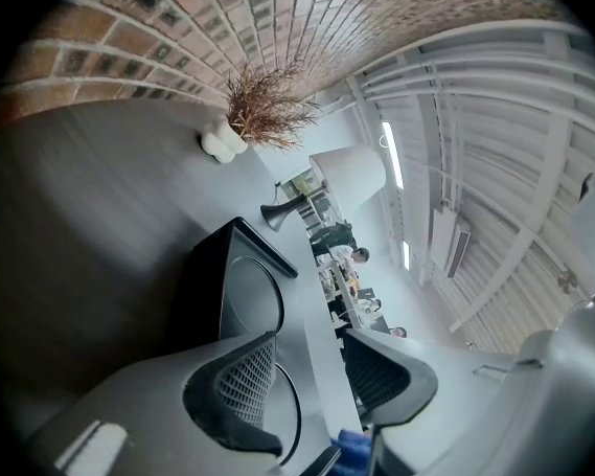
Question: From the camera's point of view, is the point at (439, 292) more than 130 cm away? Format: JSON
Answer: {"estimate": true}

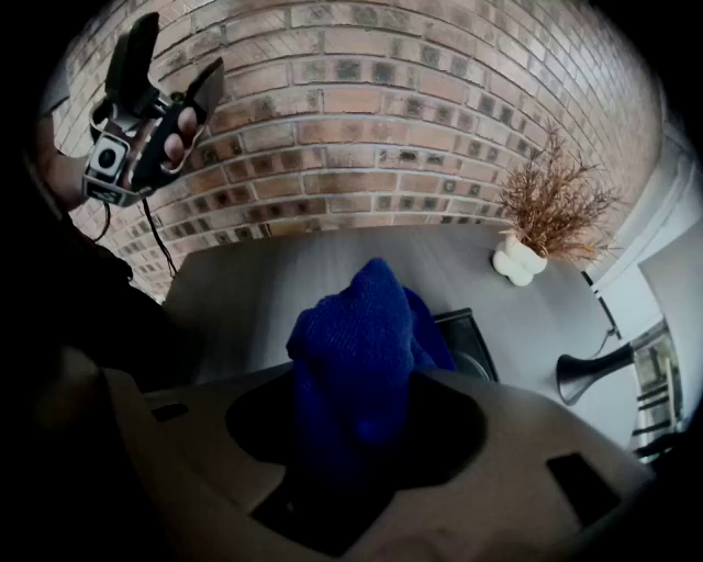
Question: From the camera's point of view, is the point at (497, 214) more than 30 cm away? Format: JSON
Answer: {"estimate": true}

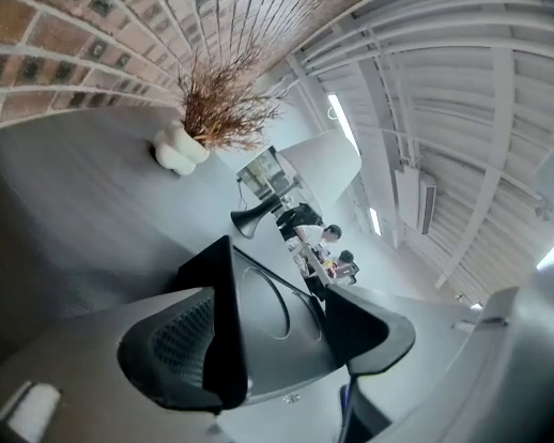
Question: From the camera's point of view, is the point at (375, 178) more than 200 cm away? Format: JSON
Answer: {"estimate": true}

